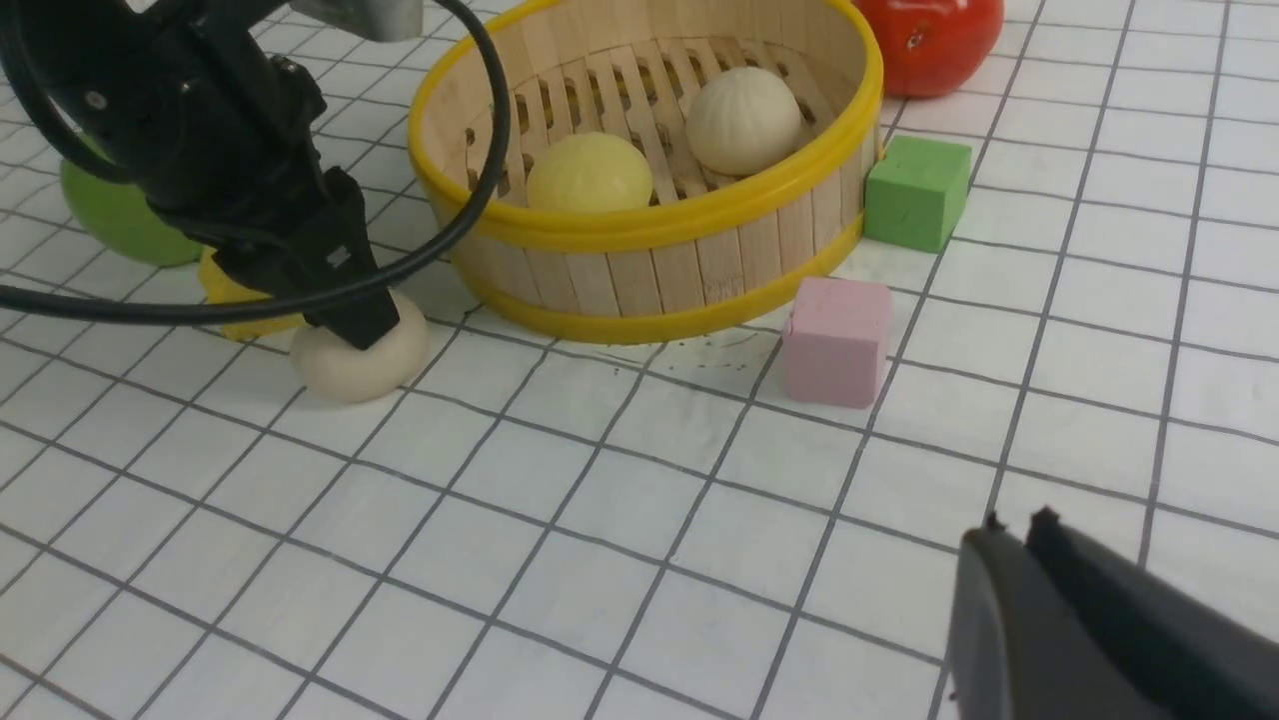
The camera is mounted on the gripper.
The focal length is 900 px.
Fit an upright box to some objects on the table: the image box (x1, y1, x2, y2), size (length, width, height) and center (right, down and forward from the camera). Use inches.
1. pink block: [782, 278, 891, 408], [1.4, 1.4, 1.4], [3.0, -0.2, 13.7] in

